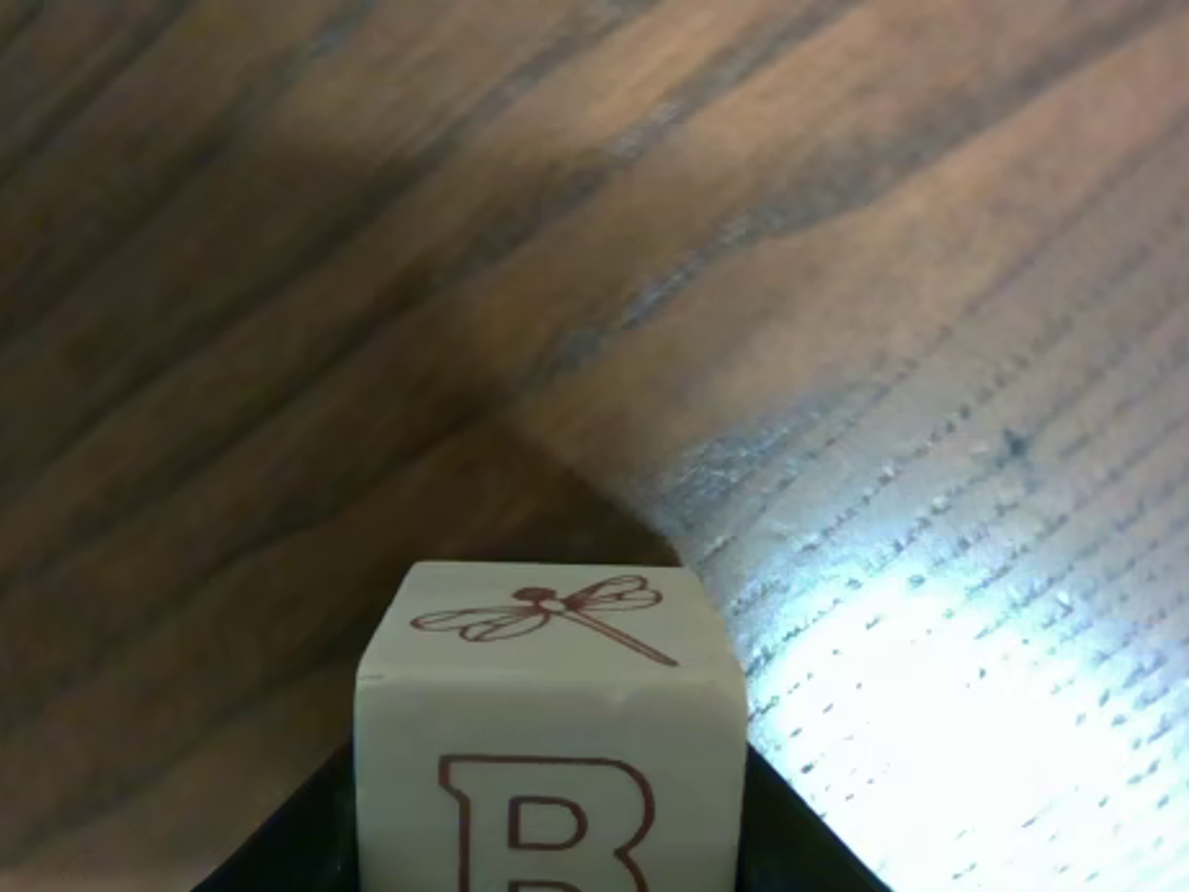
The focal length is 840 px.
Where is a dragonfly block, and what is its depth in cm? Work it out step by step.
Position in the image: (548, 681)
Edge pixels: (357, 745), (746, 745)
Apparent size = 746 - 357 = 389 px
Physical size: about 3.3 cm
Depth = focal length * physical size / apparent size = 840 * 3.3 / 389 = 7.1 cm
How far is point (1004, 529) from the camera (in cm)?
9.4
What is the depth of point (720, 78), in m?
0.09
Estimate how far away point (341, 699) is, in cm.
9.9
